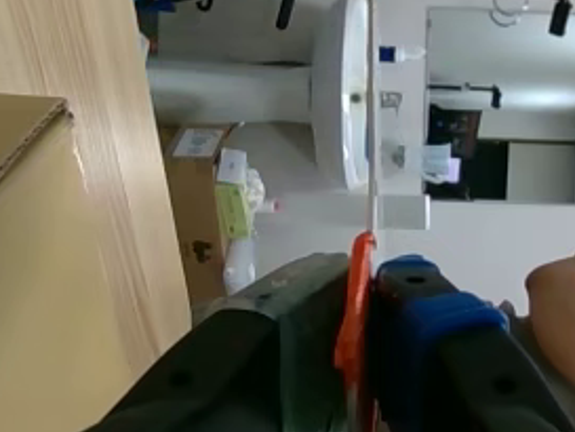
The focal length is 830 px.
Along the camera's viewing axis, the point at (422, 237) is 2.5 metres out.
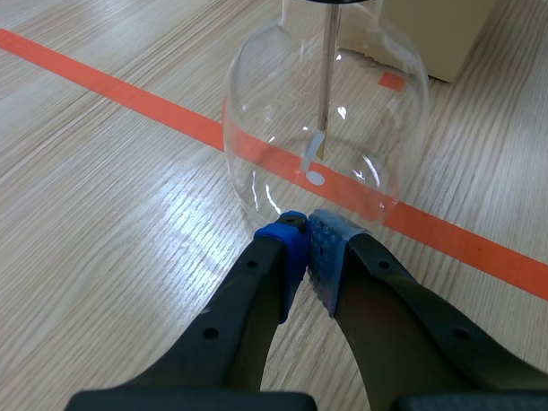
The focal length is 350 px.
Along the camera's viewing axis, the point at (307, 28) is 0.1 metres out.
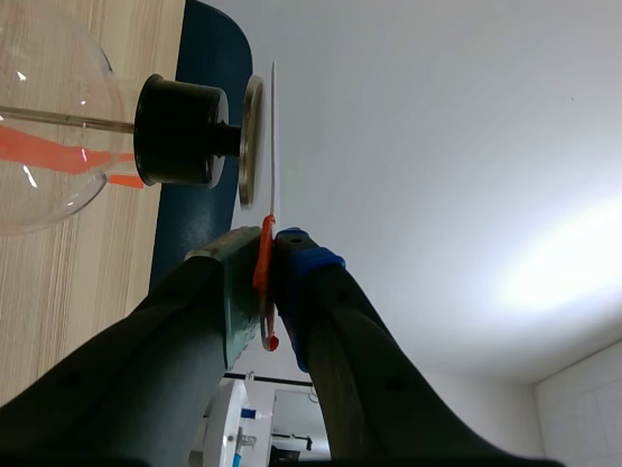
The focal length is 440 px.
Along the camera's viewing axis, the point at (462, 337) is 2.1 metres out.
